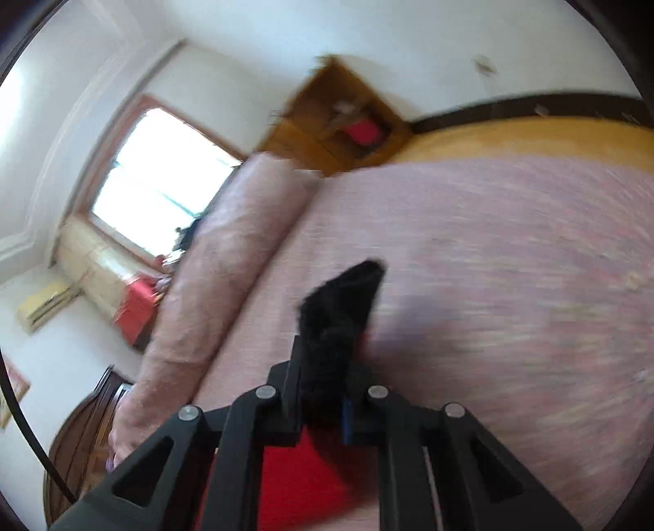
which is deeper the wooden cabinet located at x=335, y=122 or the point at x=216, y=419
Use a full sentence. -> From the camera's viewpoint, the farther of the wooden cabinet located at x=335, y=122 and the point at x=216, y=419 is the wooden cabinet located at x=335, y=122.
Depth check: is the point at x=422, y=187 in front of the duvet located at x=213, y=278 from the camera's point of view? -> yes
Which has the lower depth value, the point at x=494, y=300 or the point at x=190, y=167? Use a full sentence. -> Between the point at x=494, y=300 and the point at x=190, y=167, the lens is nearest to the point at x=494, y=300.
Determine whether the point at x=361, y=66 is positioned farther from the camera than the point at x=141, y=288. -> no
